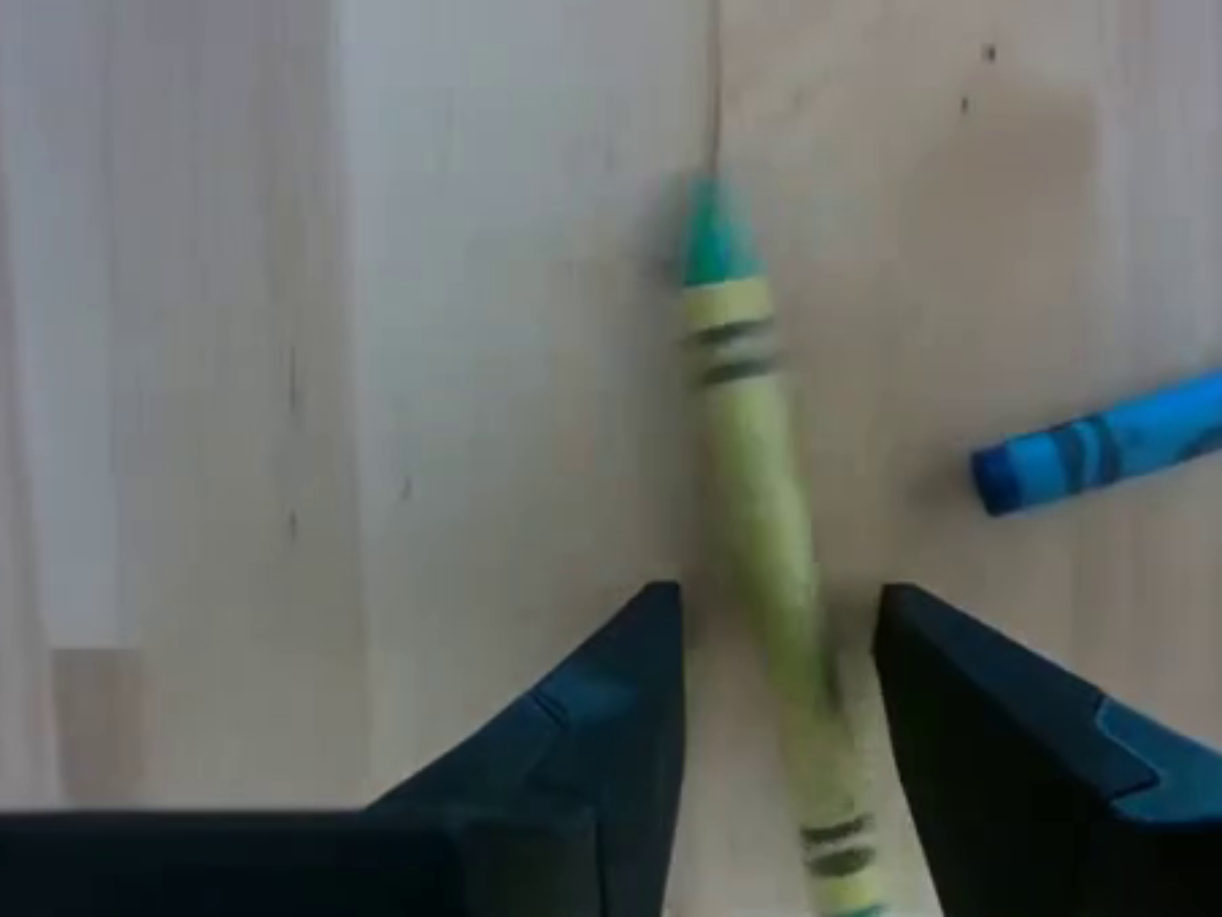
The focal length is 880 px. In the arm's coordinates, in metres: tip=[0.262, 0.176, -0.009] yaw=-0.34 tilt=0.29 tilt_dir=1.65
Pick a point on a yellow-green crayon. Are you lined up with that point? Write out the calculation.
Yellow-green crayon: pixel (766, 566)
Where the gripper would land: (804, 635)
Offset right in the picture ≈ -0.004 m
Offset up in the picture ≈ 0.009 m
Picture right, in the arm's axes = (cos(yaw), sin(yaw)) = (cos(-0.34), sin(-0.34)) = (0.943, -0.333)
Picture up, in the arm's axes = (-sin(yaw), cos(yaw)) = (0.333, 0.943)
Move = offset right × picture right + offset up × picture up = -0.004 × (0.943, -0.333) + 0.009 × (0.333, 0.943) = (-0.001, 0.010) m
New position = tip + move = (0.262, 0.176) + (-0.001, 0.010) = (0.261, 0.186) m
Distance to move = √((-0.001)² + 0.010²) = 0.010 m
Lined up (within 0.02 m)? 0.010 < 0.02, so yes
